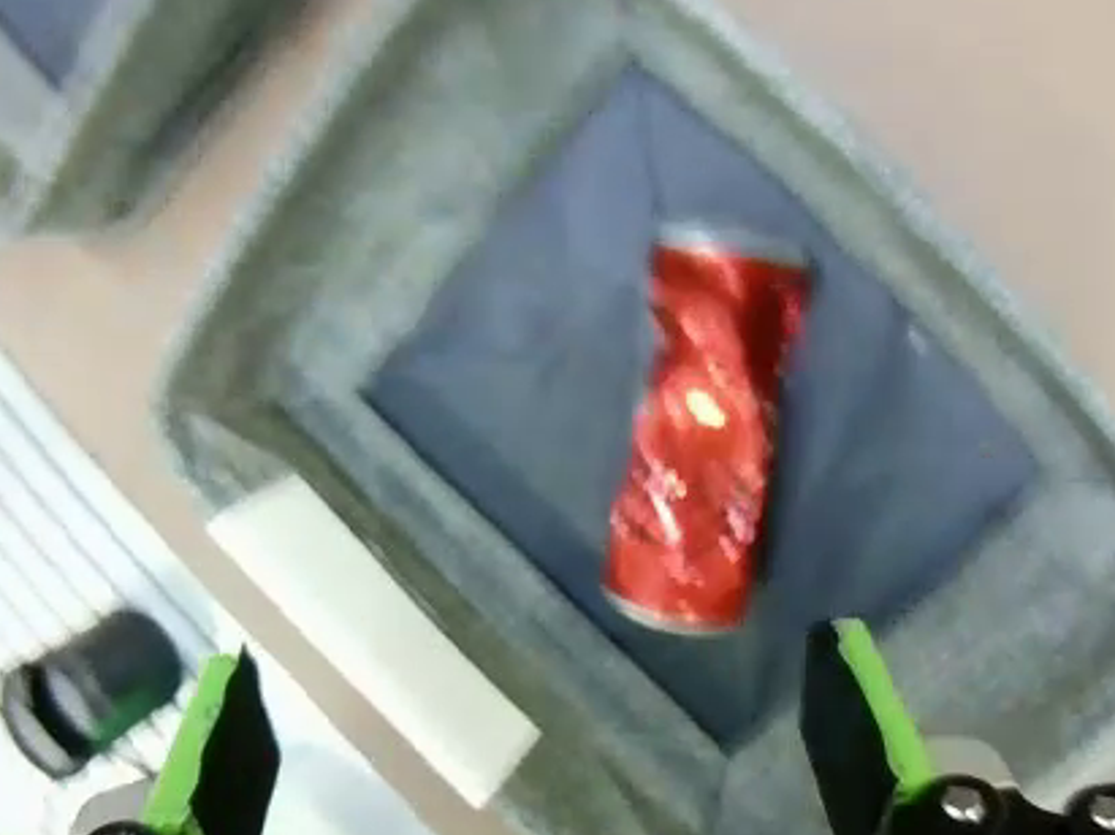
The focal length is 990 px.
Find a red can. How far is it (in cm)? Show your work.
Pixel: (709, 437)
Edges: (672, 630), (736, 242)
Size in the image = √((736 − 672)² + (630 − 242)²) = 393 px
True size ≈ 12.7 cm
Depth = focal length × true size / size in the image = 990 × 12.7 / 393 = 32.0 cm
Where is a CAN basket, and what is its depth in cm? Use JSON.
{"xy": [313, 280], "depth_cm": 35.3}
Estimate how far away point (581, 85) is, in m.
0.327
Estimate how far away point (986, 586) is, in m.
0.319
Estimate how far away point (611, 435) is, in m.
0.363
